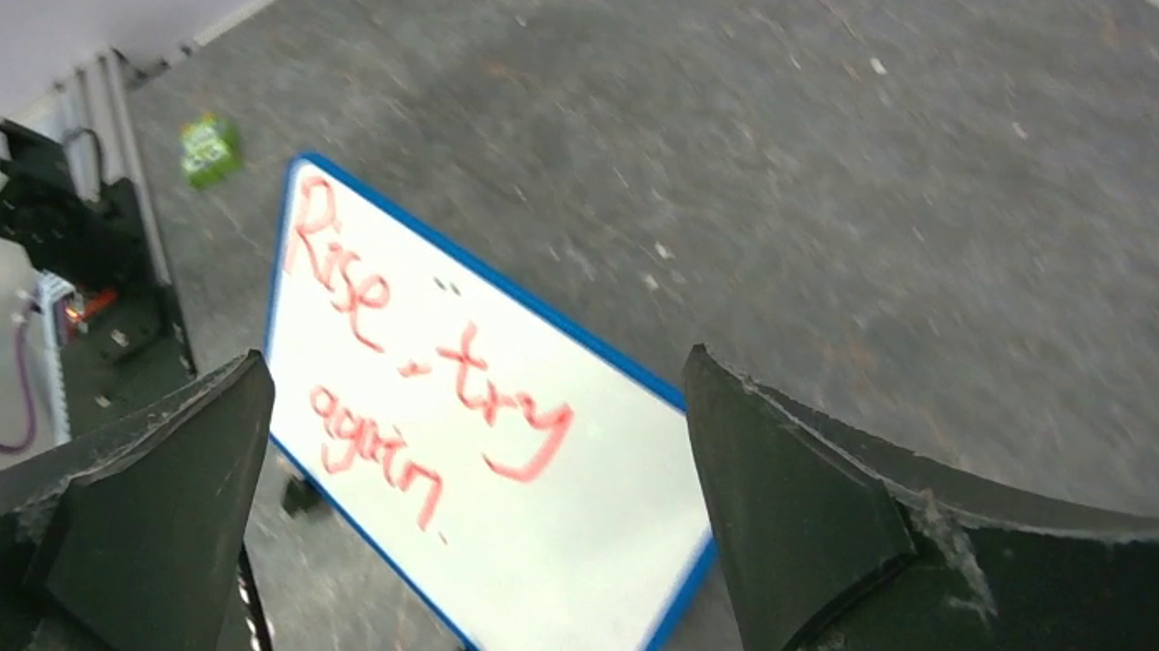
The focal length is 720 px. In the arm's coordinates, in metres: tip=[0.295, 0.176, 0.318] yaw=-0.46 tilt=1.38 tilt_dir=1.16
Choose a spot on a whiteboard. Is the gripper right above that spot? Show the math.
Whiteboard: pixel (487, 438)
Where the gripper would land: (607, 524)
Offset right in the picture ≈ -0.057 m
Offset up in the picture ≈ 0.045 m
Picture right, in the arm's axes = (cos(yaw), sin(yaw)) = (cos(-0.46), sin(-0.46)) = (0.896, -0.444)
Picture up, in the arm's axes = (-sin(yaw), cos(yaw)) = (0.444, 0.896)
Move = offset right × picture right + offset up × picture up = -0.057 × (0.896, -0.444) + 0.045 × (0.444, 0.896) = (-0.031, 0.066) m
Goal = tip + move = (0.295, 0.176) + (-0.031, 0.066) = (0.264, 0.242) m
Length of the move = √((-0.031)² + 0.066²) = 0.073 m
Lined up (within 0.02 m)? 0.073 ≥ 0.02, so no
